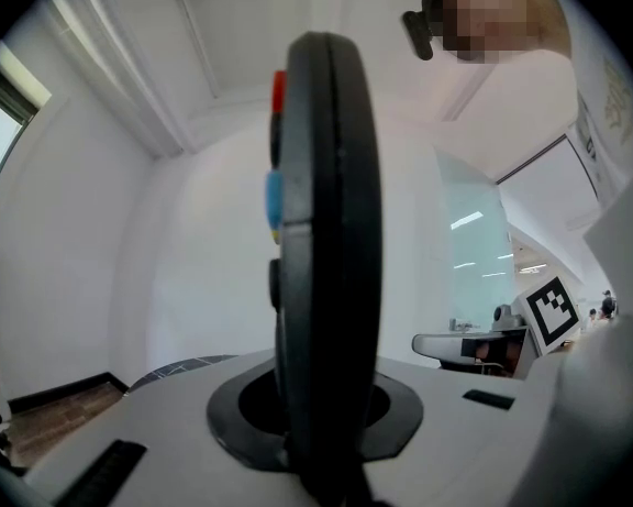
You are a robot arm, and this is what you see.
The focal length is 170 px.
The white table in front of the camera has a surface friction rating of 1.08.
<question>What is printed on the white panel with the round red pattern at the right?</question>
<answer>The pattern on the white panel isn't round and red; it is a square black-and-white marker.</answer>
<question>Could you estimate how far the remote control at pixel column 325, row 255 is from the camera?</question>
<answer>I'd estimate 4.1 cm.</answer>
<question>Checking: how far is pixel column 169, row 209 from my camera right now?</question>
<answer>Close to 90.0 cm.</answer>
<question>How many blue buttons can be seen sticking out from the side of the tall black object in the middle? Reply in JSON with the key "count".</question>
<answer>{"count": 1}</answer>
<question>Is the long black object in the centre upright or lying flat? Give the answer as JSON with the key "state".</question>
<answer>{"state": "upright"}</answer>
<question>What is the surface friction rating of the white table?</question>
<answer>The white table's surface friction rating is 1.08.</answer>
